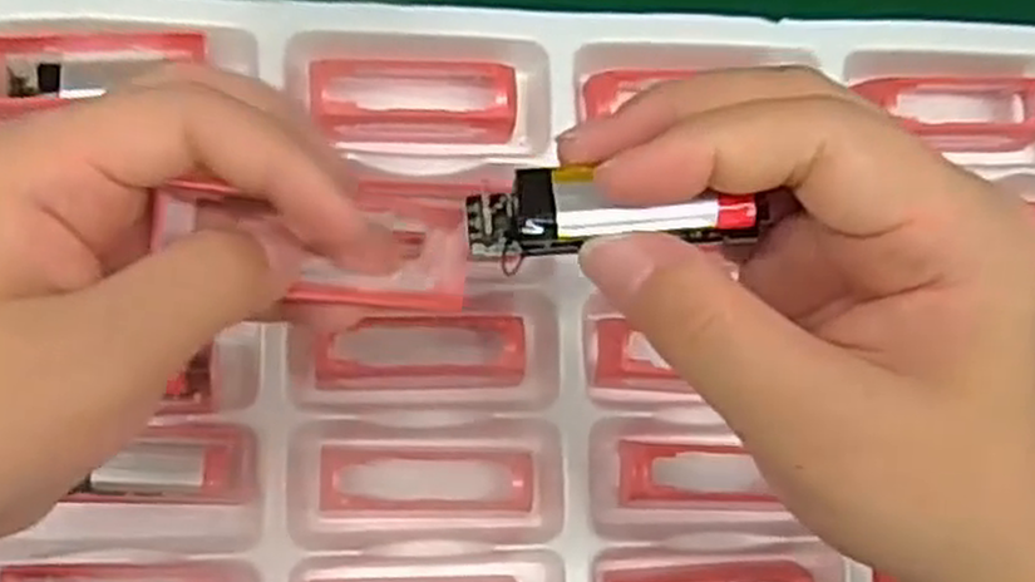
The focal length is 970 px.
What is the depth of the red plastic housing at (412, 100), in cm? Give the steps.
Edges: (309, 98), (517, 102)
Physical size ≈ 8.0 cm
Size in pixels = √((517 − 309)² + (102 − 98)²) = 208 px
Depth = focal length × physical size ÷ size in pixels = 970 × 8.0 ÷ 208 = 37.3 cm
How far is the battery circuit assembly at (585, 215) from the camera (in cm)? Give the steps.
Edges: (466, 238), (791, 196)
Physical size ≈ 7.3 cm
Size in pixels = √((791 − 466)² + (238 − 196)²) = 328 px
Depth = focal length × physical size ÷ size in pixels = 970 × 7.3 ÷ 328 = 21.6 cm
